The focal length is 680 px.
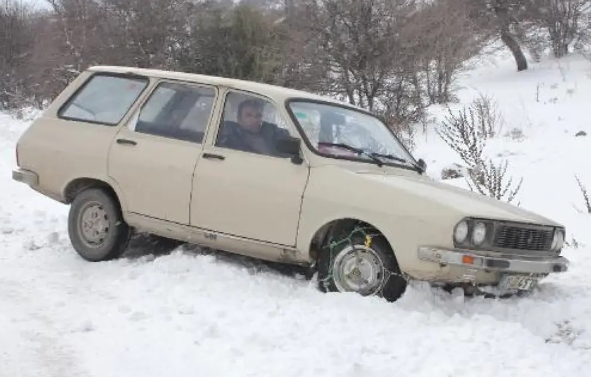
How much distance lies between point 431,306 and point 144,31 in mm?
23209

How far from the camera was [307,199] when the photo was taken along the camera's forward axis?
506 cm

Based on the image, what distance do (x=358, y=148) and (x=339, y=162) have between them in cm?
38

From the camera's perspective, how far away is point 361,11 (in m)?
17.5

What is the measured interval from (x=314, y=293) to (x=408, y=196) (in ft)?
3.23

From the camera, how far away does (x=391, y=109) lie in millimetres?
16790

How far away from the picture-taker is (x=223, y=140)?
5.64m

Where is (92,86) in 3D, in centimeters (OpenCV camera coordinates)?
(-192, -97, 655)

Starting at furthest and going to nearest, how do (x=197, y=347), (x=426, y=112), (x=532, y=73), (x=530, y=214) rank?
(x=532, y=73) > (x=426, y=112) > (x=530, y=214) > (x=197, y=347)

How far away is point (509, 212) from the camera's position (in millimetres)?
4974

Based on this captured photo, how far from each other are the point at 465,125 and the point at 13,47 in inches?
1193

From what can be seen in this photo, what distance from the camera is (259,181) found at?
5275 mm

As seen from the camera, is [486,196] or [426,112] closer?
[486,196]

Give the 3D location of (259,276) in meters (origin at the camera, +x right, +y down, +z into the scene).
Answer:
(-0.29, 0.70, 5.40)

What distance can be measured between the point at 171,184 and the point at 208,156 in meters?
0.40

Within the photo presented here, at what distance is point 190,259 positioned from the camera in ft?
18.6

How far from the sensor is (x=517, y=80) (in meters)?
25.2

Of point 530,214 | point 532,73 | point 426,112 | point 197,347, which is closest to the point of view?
point 197,347

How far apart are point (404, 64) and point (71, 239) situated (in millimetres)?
12632

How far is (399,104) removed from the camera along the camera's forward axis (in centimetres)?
1680

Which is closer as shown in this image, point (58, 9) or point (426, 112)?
point (426, 112)

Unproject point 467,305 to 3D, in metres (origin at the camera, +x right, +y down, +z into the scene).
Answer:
(1.21, 0.82, 4.76)

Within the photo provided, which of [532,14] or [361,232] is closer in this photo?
[361,232]
